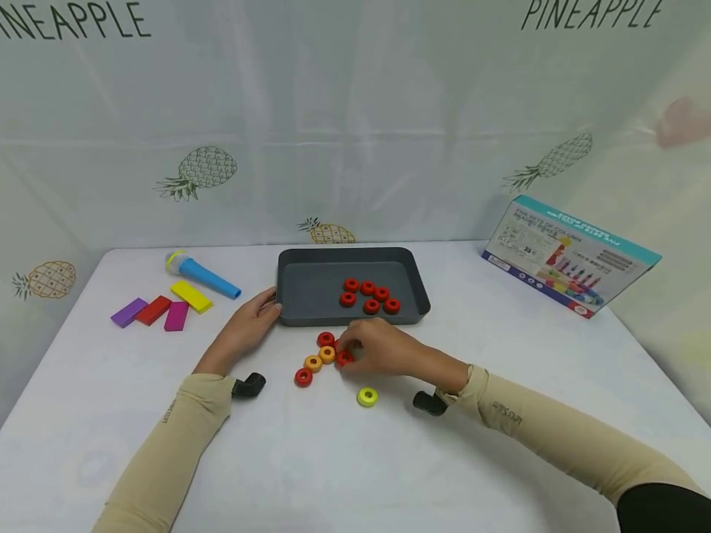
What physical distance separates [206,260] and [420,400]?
1.737ft

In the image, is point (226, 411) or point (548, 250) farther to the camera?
point (548, 250)

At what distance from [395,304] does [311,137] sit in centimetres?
34.3

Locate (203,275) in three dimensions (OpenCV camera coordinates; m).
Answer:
(-0.290, 0.019, 0.616)

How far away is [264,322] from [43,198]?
0.464 meters

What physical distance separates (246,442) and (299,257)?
14.88 inches

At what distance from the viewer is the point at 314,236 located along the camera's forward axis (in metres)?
0.728

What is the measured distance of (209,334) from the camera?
0.563 meters

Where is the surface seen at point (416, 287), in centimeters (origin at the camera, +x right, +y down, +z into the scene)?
(11.3, 4.3, 64.9)

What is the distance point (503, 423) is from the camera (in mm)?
399

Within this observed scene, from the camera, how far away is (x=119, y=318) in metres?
0.552

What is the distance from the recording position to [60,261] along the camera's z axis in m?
0.617

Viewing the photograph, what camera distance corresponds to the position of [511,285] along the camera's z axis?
2.291ft

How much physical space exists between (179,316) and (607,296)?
727 millimetres

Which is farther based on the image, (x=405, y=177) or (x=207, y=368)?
(x=405, y=177)

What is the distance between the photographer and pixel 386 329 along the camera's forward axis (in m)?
0.470

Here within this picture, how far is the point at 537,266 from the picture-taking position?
2.232 ft

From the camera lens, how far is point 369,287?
64.1cm

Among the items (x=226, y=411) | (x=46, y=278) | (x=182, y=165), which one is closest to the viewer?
(x=226, y=411)

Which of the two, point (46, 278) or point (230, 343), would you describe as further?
point (46, 278)

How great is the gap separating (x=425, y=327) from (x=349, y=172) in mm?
332

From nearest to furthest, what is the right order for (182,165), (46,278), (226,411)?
(226,411)
(182,165)
(46,278)

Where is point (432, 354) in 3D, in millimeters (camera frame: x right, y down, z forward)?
(96, 124, 442)
